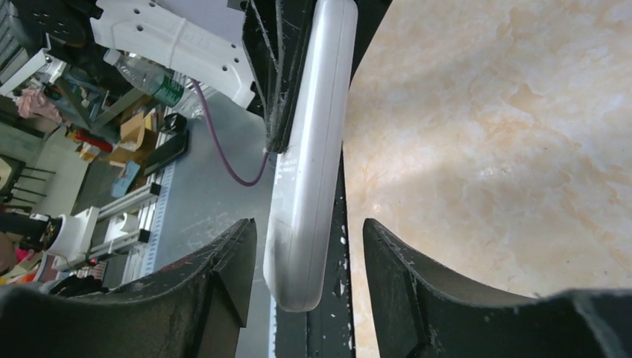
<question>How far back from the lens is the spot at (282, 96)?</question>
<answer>0.143 metres</answer>
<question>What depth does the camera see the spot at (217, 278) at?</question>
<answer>0.088 metres</answer>
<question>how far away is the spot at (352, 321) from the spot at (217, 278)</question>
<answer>0.343 metres</answer>
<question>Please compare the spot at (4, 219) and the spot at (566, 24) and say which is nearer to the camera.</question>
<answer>the spot at (566, 24)</answer>
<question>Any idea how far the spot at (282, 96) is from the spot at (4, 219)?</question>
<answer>0.992 metres</answer>
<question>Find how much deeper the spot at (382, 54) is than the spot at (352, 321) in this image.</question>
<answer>0.139 metres</answer>
